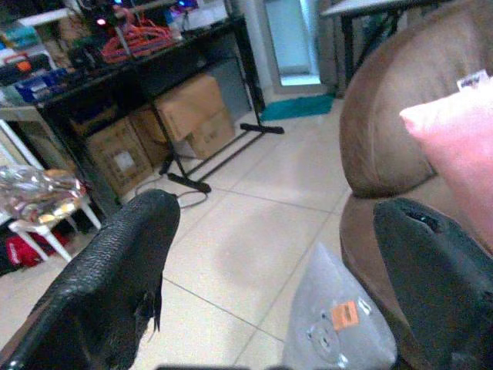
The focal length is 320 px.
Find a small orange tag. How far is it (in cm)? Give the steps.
Pixel: (344, 317)
Endpoints: (332, 320), (357, 311)
Size in the image = sqrt((357 - 332)^2 + (320 - 311)^2) = 27 px
Real size: about 4.7 cm
Distance from the camera = focal length * real size / size in the image = 320 * 4.7 / 27 = 55.7 cm
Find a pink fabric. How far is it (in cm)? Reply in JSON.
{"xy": [451, 126], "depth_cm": 39.1}
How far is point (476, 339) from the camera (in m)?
0.061
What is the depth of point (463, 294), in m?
0.064
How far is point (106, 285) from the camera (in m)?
0.060
